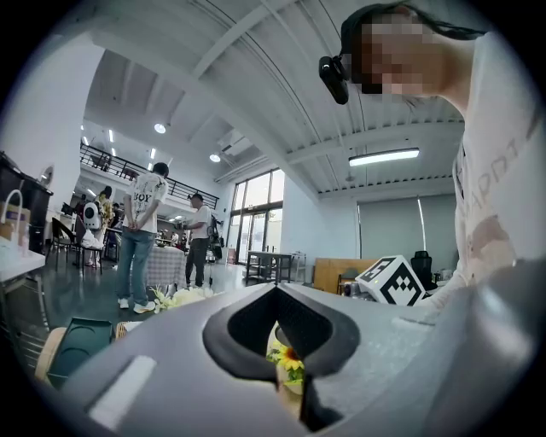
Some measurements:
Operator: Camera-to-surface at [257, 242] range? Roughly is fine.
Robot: 5.2 meters
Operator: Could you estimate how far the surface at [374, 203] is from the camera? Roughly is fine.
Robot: 3.1 meters
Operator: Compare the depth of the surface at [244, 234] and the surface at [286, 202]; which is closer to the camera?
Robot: the surface at [286, 202]
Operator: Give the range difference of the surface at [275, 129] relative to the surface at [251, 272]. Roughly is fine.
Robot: -1.5 meters
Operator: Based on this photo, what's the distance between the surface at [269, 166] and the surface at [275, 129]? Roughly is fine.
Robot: 4.0 meters
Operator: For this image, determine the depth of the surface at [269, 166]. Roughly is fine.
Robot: 5.6 meters
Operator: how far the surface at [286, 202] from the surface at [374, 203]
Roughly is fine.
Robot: 2.8 meters
